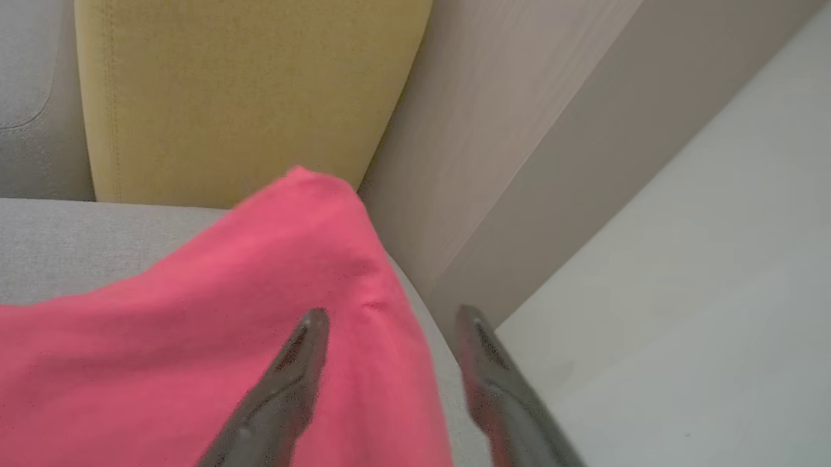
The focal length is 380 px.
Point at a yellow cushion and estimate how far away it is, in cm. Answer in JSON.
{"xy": [243, 73], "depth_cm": 34.0}
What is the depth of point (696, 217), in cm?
40.2
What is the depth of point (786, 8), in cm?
29.2
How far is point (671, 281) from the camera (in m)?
0.42
